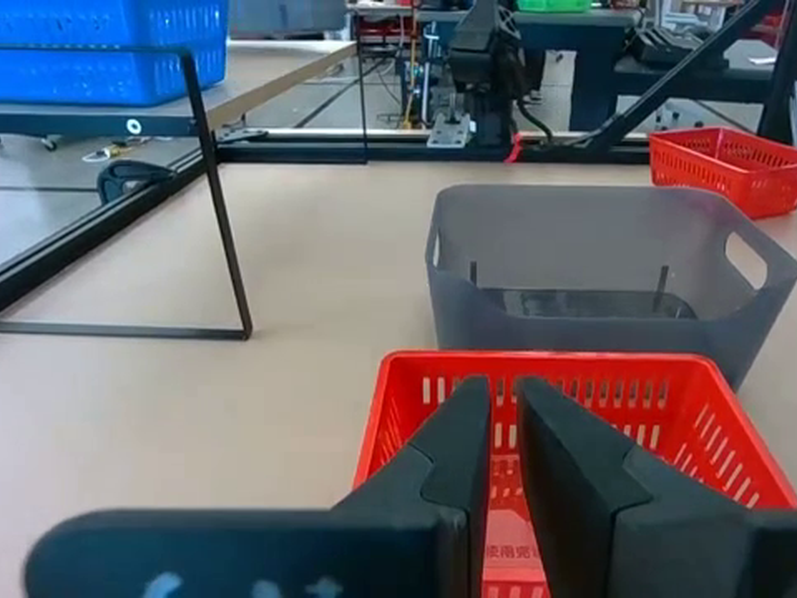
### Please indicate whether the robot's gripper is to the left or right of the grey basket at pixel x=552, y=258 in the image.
left

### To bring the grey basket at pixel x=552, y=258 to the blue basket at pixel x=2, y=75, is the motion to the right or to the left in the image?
left

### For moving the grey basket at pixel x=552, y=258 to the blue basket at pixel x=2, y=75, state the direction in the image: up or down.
up

